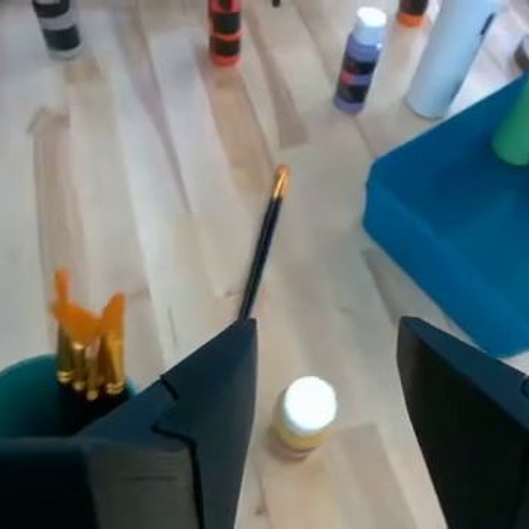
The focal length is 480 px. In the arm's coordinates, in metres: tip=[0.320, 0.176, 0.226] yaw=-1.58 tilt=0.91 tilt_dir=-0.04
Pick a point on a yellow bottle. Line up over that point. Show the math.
Yellow bottle: at (306, 409)
Where the gripper would land: (293, 477)
Error right in the image: about 0.002 m
Error up in the image: about 0.020 m
Image right, in the arm's axes = (cos(yaw), sin(yaw)) = (cos(-1.58), sin(-1.58)) = (-0.009, -1.000)
Image up, in the arm's axes = (-sin(yaw), cos(yaw)) = (1.000, -0.009)
Move = error right * image right + error up * image up = 0.002 * (-0.009, -1.000) + 0.020 * (1.000, -0.009) = (0.020, -0.002) m
Target = tip + move = (0.320, 0.176) + (0.020, -0.002) = (0.340, 0.174) m
Distance to move = sqrt(0.020^2 + (-0.002)^2) = 0.02010 m
Lined up before moving (within 0.02 m)? 0.02010 >= 0.02, so no
